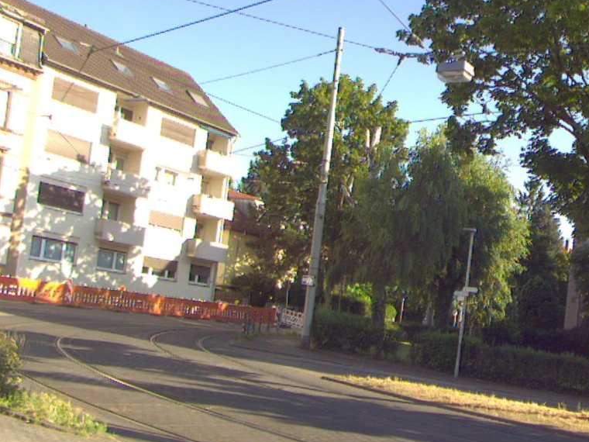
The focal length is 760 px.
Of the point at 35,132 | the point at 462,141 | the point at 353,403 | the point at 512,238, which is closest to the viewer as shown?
the point at 353,403

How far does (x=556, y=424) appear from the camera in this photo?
1336 centimetres

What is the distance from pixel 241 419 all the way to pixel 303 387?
19.0ft

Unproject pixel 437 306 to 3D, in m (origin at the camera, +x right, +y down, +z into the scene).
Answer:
(6.57, 3.77, 34.55)

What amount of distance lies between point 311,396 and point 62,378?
4.40 meters

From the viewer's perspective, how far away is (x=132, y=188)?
47.2 m

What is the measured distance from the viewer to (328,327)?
2686 cm

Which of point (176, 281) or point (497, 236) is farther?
point (176, 281)

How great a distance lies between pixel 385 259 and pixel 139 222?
24.1m

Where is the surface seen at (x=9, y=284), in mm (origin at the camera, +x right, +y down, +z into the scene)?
(-12064, 2810, 35925)

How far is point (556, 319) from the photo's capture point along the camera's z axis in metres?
45.0

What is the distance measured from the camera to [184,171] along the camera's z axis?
51220mm

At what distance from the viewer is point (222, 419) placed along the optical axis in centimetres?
1054

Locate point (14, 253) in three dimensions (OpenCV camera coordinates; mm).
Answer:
(-14104, 1747, 42867)

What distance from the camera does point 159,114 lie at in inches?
1954

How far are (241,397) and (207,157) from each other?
39071 mm

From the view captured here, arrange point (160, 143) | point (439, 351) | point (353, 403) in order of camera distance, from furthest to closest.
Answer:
point (160, 143) → point (439, 351) → point (353, 403)

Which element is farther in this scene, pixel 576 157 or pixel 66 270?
pixel 66 270

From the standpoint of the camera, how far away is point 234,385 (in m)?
14.7

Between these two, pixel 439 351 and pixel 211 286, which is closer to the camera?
pixel 439 351

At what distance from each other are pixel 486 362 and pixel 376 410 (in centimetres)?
1072

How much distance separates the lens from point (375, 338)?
2574 centimetres

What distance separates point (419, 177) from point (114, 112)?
24.3 meters
